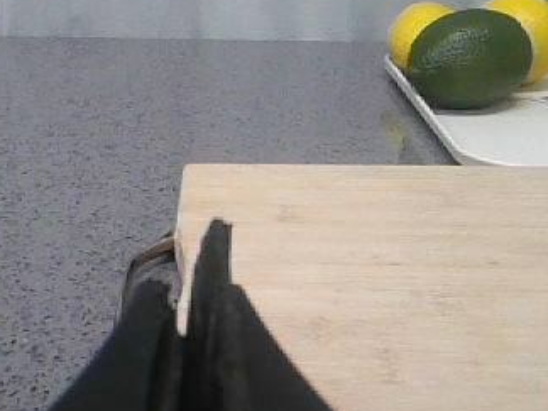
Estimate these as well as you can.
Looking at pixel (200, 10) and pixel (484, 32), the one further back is pixel (200, 10).
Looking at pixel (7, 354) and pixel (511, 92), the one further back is pixel (511, 92).
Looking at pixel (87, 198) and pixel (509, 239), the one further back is pixel (87, 198).
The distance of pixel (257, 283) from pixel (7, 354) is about 93 millimetres.
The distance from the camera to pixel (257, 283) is 311 millimetres.
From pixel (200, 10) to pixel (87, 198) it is 383 millimetres.
